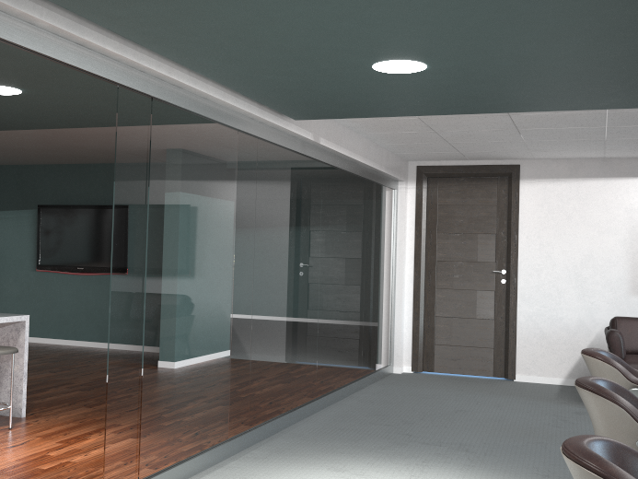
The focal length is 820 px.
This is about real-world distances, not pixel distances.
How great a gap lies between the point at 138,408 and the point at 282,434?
175cm

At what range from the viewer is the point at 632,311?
25.8 ft

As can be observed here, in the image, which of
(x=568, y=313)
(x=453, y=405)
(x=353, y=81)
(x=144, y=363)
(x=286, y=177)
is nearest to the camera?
(x=144, y=363)

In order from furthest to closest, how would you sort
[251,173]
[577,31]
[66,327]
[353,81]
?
[66,327]
[251,173]
[353,81]
[577,31]

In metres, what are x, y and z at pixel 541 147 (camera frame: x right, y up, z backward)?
(1.98, 0.82, -7.36)

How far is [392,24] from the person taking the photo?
307cm

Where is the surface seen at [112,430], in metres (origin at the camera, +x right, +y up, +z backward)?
(-0.90, -0.84, -3.54)

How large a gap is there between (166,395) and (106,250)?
595cm

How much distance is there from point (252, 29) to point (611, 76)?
176cm

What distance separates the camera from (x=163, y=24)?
3.12 metres

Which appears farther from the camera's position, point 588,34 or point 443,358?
point 443,358

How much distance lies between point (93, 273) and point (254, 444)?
528 centimetres

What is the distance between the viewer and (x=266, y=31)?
3.20m

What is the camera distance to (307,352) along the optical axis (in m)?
5.96

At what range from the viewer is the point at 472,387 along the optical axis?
302 inches

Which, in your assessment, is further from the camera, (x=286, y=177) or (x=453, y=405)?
(x=453, y=405)

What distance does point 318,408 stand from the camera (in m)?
6.14

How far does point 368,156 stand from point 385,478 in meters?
3.39

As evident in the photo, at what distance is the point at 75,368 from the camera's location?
25.9 feet

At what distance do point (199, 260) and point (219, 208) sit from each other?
14.4 inches

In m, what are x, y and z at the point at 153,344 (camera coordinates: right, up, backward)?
(-0.79, -0.50, -3.84)

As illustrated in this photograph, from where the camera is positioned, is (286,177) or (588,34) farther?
(286,177)

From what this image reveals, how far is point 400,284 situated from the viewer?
27.7 ft
